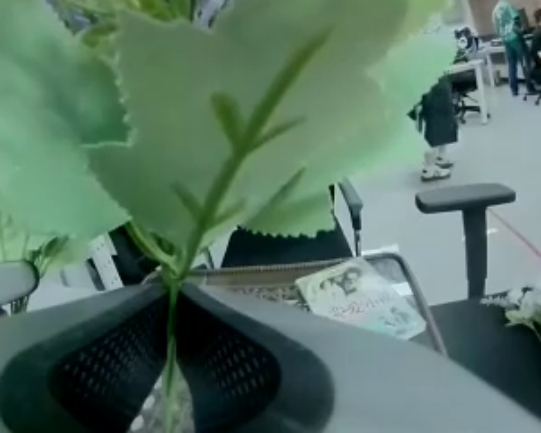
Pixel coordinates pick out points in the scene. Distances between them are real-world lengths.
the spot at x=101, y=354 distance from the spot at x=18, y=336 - 0.02 m
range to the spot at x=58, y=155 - 0.07 m
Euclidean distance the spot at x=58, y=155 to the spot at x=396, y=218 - 2.23 m
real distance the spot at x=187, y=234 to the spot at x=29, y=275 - 0.13 m
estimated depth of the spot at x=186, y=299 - 0.09 m
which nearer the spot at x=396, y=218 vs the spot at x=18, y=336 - The spot at x=18, y=336
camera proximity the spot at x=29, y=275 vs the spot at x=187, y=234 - The spot at x=187, y=234
